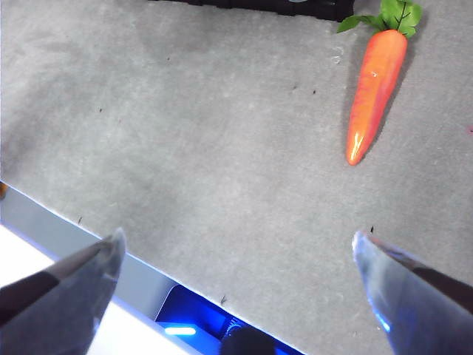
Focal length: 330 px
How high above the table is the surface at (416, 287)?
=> 248 mm
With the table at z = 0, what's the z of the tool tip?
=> 210 mm
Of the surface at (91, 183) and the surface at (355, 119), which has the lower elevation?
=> the surface at (91, 183)
